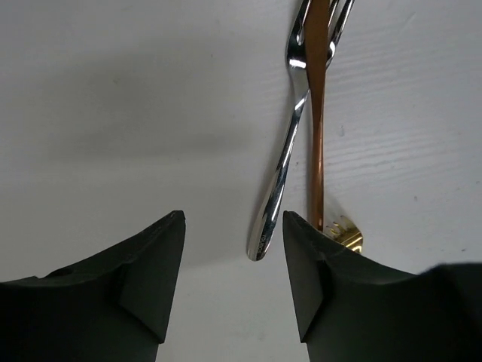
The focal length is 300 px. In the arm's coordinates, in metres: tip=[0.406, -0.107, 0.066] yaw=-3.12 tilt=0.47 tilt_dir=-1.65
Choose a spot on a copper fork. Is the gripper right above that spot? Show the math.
Copper fork: pixel (316, 136)
Where the gripper would land: (230, 179)
Error right in the picture: about 0.053 m
Error up in the picture: about 0.029 m
Picture right, in the arm's axes = (cos(yaw), sin(yaw)) = (cos(-3.12), sin(-3.12)) = (-1.000, -0.022)
Picture up, in the arm's axes = (-sin(yaw), cos(yaw)) = (0.022, -1.000)
Move = error right * picture right + error up * picture up = 0.053 * (-1.000, -0.022) + 0.029 * (0.022, -1.000) = (-0.052, -0.030) m
Target = tip + move = (0.406, -0.107) + (-0.052, -0.030) = (0.354, -0.137) m
Distance to move = sqrt((-0.052)^2 + (-0.030)^2) = 0.060 m
Lined up (within 0.02 m)? 0.060 >= 0.02, so no
